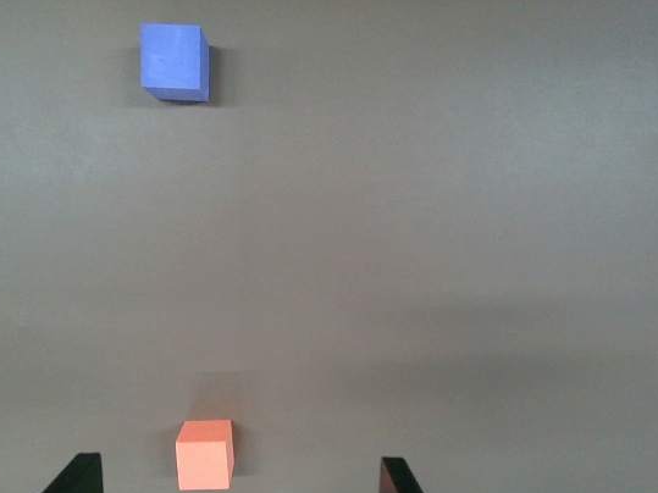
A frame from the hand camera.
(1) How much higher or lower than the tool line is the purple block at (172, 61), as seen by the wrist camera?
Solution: Up 25.6 centimetres.
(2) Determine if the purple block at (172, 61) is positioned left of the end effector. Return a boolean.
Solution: True
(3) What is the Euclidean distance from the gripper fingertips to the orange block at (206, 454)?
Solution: 42.6 centimetres.
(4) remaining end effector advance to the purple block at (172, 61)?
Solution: 34.1 centimetres.
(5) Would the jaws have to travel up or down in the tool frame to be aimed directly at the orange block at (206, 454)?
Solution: Down.
